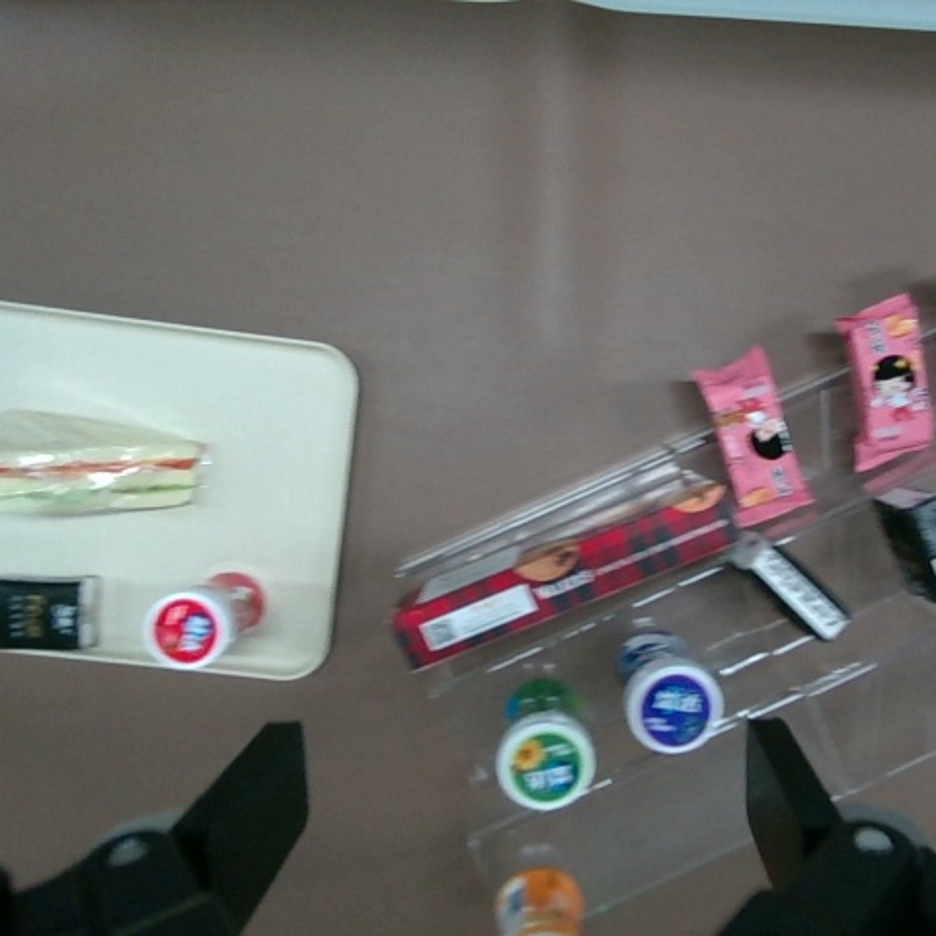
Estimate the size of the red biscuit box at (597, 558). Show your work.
Physical size ~ 23.5 cm
Edges: (395, 635), (730, 509)
Apparent size = sqrt((730 - 395)**2 + (635 - 509)**2) = 358 px
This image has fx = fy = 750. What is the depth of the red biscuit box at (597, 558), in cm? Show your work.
Distance = focal length * physical size / apparent size = 750 * 23.5 / 358 = 49.2 cm
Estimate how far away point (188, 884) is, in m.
0.087
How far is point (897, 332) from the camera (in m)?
0.547
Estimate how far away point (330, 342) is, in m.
0.585
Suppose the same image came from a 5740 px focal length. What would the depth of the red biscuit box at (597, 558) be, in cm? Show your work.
Distance = focal length * physical size / apparent size = 5740 * 23.5 / 358 = 376.8 cm
